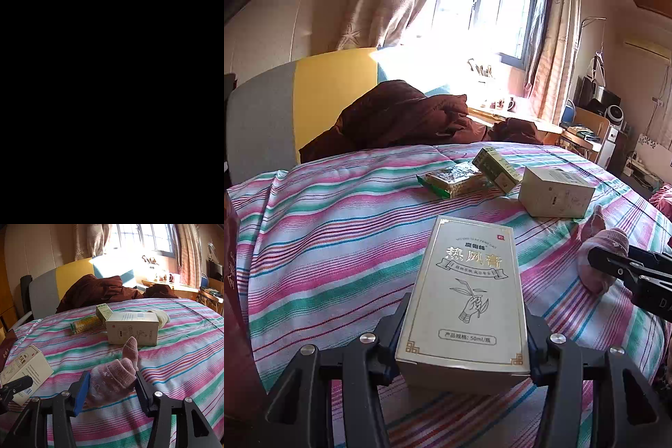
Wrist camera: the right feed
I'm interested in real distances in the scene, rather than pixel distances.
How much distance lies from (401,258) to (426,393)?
0.357 feet

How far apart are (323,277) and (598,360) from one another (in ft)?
0.59

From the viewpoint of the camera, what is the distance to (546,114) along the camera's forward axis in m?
1.41

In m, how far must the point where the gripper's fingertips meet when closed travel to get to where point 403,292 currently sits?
0.04

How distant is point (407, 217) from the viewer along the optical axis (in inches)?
8.75

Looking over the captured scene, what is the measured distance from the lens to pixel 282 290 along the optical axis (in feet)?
0.40

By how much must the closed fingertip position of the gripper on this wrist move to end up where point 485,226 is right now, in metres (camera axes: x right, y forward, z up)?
(0.016, 0.006, 0.044)

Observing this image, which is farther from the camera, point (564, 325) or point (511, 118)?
point (511, 118)

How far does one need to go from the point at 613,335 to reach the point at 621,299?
0.05m

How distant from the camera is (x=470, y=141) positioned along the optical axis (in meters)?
0.48

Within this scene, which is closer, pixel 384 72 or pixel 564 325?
pixel 564 325

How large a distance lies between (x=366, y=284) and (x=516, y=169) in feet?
1.14

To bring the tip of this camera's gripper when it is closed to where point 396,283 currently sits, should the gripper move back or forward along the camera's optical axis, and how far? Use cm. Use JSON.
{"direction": "forward", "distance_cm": 2.4}

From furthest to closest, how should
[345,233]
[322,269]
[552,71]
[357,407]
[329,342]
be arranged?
1. [552,71]
2. [345,233]
3. [322,269]
4. [329,342]
5. [357,407]

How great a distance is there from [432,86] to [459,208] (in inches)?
35.88

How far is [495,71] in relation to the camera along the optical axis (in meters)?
1.07

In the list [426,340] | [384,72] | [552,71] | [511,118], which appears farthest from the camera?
[552,71]

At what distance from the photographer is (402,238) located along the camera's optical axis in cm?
19.2

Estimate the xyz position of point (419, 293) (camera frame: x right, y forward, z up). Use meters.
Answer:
(-0.013, 0.088, -0.030)

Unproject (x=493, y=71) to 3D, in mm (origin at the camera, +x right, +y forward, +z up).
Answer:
(263, 1071, 982)

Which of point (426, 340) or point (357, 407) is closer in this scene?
point (357, 407)

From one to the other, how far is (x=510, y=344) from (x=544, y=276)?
0.12 m

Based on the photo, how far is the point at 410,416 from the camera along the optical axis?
0.246ft

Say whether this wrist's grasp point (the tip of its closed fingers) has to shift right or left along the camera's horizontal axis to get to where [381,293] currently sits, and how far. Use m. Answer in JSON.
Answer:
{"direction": "left", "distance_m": 0.057}

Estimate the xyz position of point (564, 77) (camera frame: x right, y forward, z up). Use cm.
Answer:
(88.8, 120.0, 119.9)

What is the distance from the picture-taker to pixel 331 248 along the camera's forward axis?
0.549 feet

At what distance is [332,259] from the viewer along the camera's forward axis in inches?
6.24
